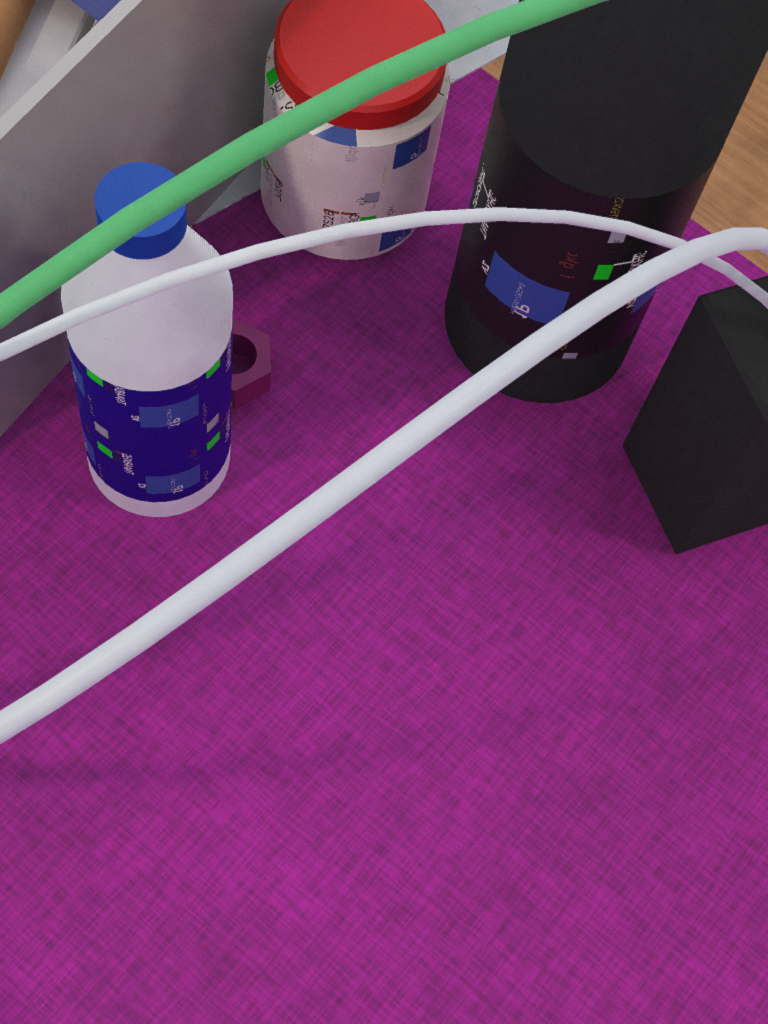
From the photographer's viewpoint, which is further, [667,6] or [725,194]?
[725,194]

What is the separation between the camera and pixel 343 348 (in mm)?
713

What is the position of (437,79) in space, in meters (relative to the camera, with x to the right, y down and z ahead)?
(0.022, -0.178, 0.645)

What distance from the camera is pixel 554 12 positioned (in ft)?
1.217

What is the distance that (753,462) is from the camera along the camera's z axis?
0.610 meters

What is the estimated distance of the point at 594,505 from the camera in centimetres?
69.2

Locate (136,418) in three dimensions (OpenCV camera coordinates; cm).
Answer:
(-9.3, -3.5, 58.9)

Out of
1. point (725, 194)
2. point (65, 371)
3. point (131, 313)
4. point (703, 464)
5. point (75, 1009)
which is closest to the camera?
point (131, 313)

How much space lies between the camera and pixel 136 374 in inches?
22.01

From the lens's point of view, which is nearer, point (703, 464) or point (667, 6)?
point (667, 6)

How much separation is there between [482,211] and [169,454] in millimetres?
210

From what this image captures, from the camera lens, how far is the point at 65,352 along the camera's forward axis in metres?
0.686

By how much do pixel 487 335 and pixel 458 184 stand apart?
112 mm

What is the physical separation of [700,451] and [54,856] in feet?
0.985

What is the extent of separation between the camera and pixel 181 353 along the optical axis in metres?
0.554

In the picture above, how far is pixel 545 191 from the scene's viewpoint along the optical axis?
1.908 ft

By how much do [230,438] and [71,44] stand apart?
0.211 metres
